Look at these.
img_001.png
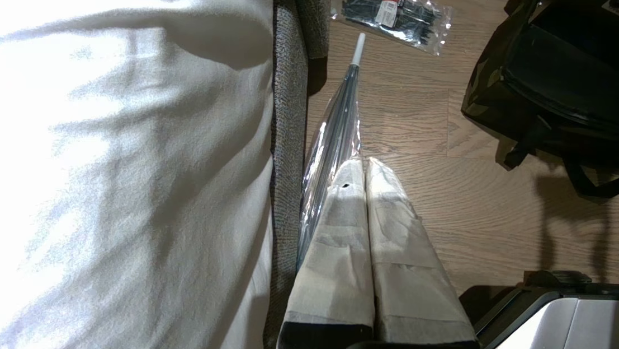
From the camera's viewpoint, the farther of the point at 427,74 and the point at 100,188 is the point at 427,74.
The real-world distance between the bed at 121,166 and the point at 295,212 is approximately 35 centimetres.
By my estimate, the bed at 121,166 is 14 centimetres from the camera.
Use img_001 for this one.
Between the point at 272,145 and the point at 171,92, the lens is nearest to the point at 171,92.
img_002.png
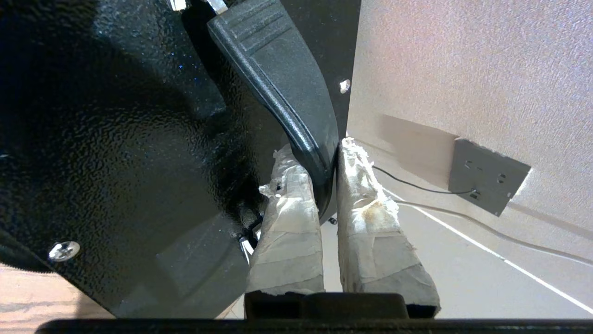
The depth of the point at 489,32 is 24 centimetres.
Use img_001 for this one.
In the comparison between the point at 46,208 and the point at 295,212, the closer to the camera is the point at 46,208.
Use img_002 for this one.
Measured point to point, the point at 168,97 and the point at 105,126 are 2 centimetres apart.
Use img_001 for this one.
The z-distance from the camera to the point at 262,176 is 32 centimetres.
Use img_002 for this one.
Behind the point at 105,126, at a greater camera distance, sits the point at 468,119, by 26 centimetres.
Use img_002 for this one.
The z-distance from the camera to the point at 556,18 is 21 centimetres.
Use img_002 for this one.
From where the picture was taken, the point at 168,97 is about 10 centimetres away.
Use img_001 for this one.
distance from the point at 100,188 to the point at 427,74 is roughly 67 centimetres
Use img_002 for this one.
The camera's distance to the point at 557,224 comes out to 43 centimetres.
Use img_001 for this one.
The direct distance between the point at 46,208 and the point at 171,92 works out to 7 centimetres.
